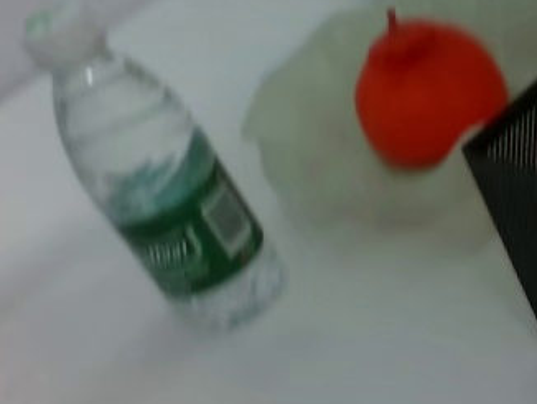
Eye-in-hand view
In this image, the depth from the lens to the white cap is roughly 427 mm.
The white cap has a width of 31 mm.
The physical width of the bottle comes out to 58 mm.
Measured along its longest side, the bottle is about 176 mm.
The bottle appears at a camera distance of 453 mm.
